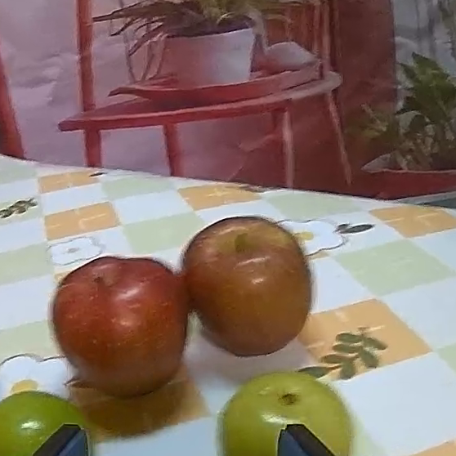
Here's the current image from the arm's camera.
Operator: As seen in the photo, which lies farther from the camera: the dark red apple at pixel (116,310) or the green apple at pixel (274,399)?
Robot: The dark red apple.
Operator: Quick one: is the dark red apple at pixel (116,310) under 2 cm wide?
Robot: No.
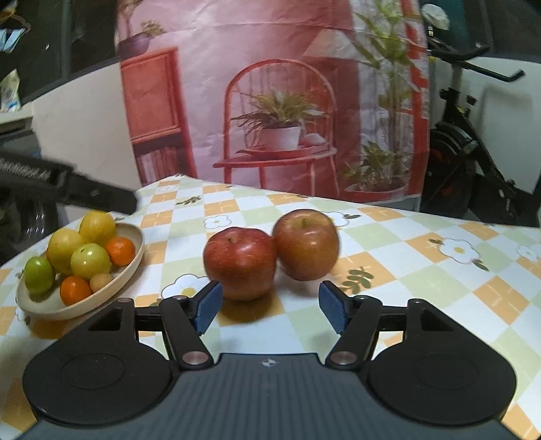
Operator: As seen in the photo, which lies farther from the camera: the green apple at pixel (91,260) or the dark red apple at pixel (239,257)?
Robot: The green apple.
